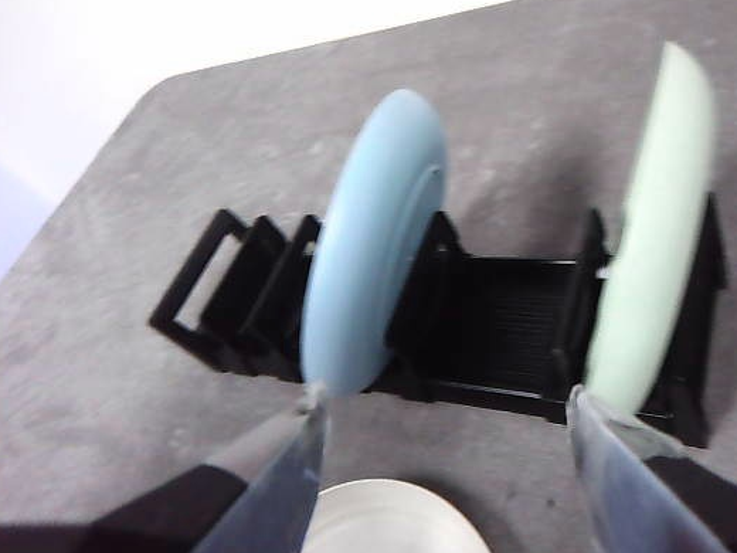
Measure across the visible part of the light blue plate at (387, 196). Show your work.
Actual size ≈ 17.3 cm
Opposite edges: (324, 386), (421, 97)
Size in the image = √((421 - 324)² + (386 - 97)²) = 305 px
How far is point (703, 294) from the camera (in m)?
0.331
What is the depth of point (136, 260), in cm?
72.0
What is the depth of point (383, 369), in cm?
43.3
